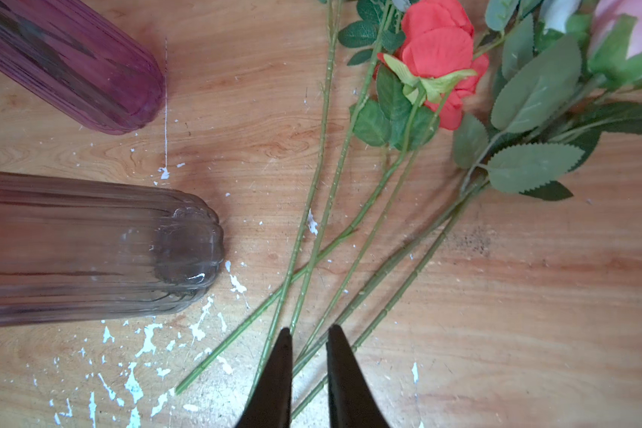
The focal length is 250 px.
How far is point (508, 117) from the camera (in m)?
0.186
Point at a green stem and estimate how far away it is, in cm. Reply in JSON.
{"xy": [378, 43], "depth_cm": 23.6}
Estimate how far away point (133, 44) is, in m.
0.270
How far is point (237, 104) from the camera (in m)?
0.280
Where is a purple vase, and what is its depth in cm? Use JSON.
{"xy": [26, 25], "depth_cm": 18.8}
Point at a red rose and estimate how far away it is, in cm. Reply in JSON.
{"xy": [436, 52], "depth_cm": 20.1}
